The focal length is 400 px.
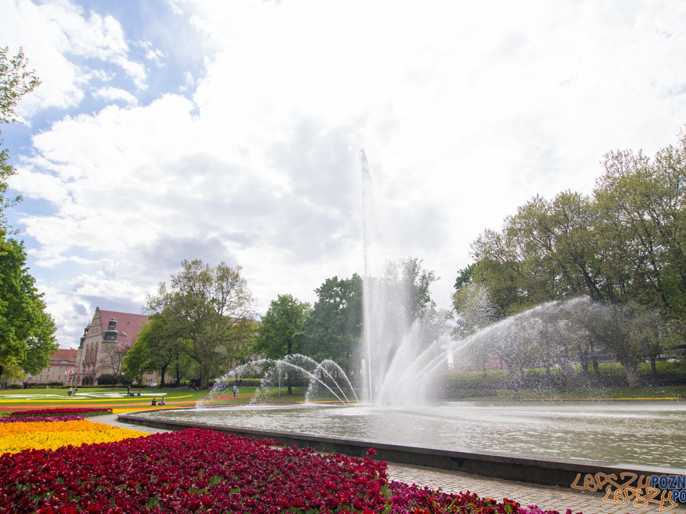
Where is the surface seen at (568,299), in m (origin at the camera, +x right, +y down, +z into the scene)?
(19.74, 3.70, 34.61)

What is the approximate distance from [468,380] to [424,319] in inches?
355

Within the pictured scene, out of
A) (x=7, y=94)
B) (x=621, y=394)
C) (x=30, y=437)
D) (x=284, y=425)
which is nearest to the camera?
(x=30, y=437)

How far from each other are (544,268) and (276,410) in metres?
26.2

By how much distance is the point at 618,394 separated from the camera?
28.3 meters

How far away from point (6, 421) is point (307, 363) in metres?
35.8

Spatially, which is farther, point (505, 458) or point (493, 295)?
point (493, 295)

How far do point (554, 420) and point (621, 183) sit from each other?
83.4ft

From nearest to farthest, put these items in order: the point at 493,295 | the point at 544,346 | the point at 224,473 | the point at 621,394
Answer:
the point at 224,473 < the point at 621,394 < the point at 544,346 < the point at 493,295

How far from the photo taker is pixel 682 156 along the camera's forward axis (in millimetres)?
30732

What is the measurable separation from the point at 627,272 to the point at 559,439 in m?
28.5

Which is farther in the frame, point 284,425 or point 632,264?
point 632,264

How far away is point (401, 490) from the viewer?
5.66 meters

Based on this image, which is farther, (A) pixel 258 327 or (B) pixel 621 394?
(A) pixel 258 327

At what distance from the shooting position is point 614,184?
32.9 m

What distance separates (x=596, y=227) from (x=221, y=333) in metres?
43.2

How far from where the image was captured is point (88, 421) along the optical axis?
16.4 metres

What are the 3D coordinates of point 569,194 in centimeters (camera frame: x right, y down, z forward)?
(2028, -559, 3536)

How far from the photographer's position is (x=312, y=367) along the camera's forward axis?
50466 millimetres

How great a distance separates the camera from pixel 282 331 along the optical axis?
52284mm

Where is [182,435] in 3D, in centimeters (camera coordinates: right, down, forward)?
(-428, 476, 1060)

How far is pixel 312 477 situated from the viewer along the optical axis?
633cm

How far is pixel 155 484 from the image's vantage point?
582cm
